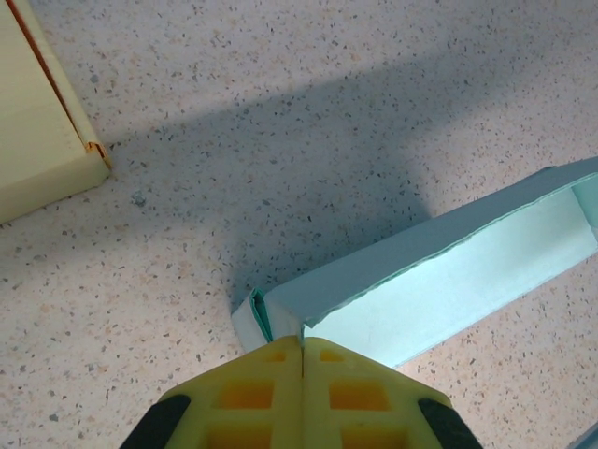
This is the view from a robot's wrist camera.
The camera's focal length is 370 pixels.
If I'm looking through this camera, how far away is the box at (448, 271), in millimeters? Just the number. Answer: 129
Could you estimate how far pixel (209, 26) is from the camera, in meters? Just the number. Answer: 0.225
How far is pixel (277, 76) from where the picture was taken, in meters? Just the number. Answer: 0.235
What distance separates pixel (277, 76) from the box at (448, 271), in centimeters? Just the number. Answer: 16.8
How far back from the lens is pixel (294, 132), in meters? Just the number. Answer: 0.235
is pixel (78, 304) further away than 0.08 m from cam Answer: yes
